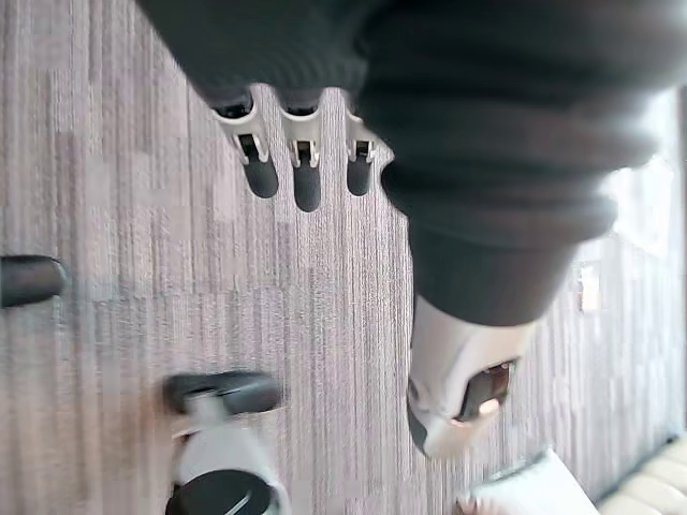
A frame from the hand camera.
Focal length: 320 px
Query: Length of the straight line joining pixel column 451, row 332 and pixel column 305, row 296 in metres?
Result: 0.577
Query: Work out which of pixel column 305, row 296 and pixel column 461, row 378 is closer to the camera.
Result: pixel column 461, row 378
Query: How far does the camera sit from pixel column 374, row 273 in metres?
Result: 0.711
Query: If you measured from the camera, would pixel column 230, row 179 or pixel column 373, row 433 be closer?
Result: pixel column 230, row 179
